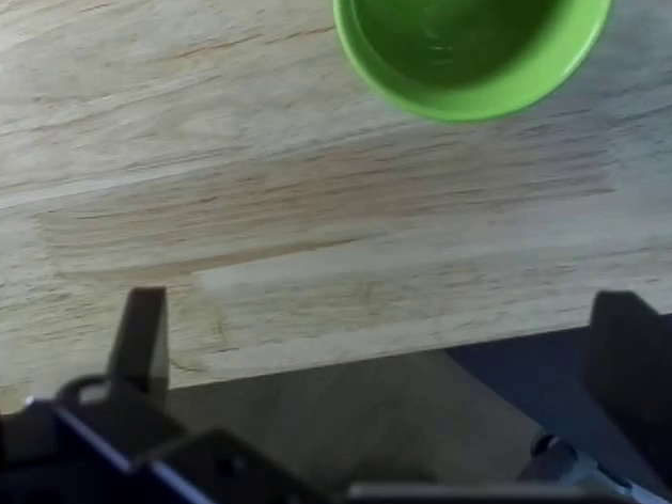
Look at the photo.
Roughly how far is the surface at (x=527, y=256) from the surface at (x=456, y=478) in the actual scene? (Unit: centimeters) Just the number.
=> 110.0
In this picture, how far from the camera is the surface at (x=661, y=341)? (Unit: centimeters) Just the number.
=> 14.3
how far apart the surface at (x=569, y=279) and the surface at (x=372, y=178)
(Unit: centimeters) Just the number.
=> 11.0
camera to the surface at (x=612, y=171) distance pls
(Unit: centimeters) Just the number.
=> 37.7
